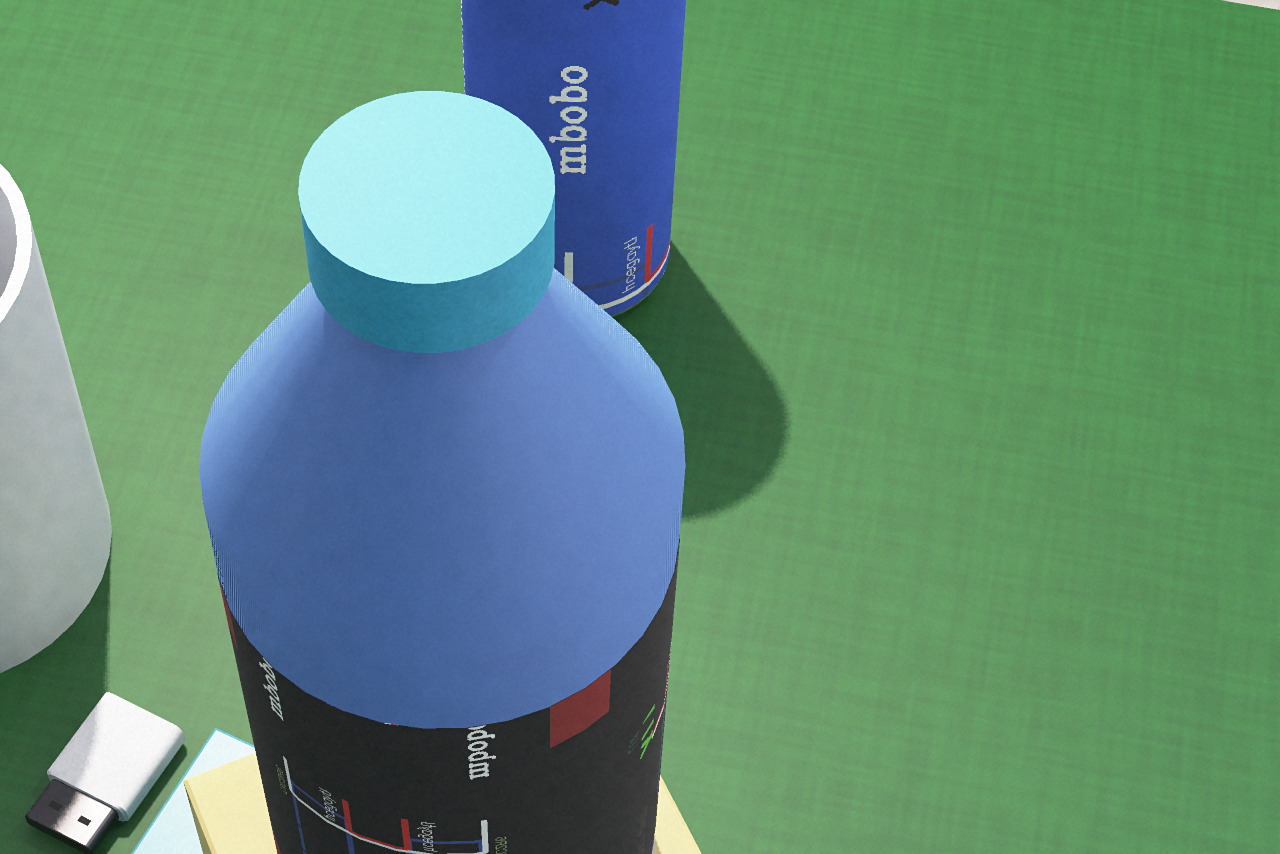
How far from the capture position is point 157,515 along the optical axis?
58.1 cm

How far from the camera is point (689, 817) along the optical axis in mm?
537

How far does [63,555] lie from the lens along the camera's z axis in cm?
54.3

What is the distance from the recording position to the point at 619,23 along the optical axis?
0.529 m

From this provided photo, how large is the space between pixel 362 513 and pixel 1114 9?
458mm

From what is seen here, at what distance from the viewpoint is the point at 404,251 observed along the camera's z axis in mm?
270

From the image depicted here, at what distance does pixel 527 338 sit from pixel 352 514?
31mm

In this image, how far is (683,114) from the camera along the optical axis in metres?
0.665

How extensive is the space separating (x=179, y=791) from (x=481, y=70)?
180mm

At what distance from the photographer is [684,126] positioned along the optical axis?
662 mm

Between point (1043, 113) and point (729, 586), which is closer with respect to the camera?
point (729, 586)

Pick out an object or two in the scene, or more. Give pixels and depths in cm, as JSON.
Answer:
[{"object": "plug", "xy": [104, 773], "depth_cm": 53.1}]

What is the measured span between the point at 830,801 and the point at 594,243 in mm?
151

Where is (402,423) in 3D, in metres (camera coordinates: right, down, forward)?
(-0.029, 0.000, 0.287)

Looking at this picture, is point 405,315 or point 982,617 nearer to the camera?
point 405,315

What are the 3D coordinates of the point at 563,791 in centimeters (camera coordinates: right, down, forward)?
(-1.1, 5.3, 34.1)

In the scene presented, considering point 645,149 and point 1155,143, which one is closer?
point 645,149

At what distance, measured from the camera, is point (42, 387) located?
1.654 feet
